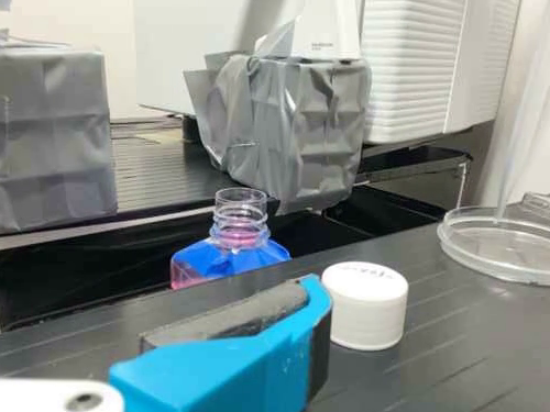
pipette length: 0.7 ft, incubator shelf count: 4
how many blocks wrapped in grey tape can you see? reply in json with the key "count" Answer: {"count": 2}
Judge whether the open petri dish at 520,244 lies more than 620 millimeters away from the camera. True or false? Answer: False.
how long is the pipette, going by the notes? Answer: 0.7 ft
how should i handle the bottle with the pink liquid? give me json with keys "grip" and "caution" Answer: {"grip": "hold it gently around the body and keep it upright", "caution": "it's open, so don't tilt or squeeze it or the liquid could spill"}
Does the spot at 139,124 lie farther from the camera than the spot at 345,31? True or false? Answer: True.
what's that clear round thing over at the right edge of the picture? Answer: it's a clear, shallow round dish that looks like a petri dish.
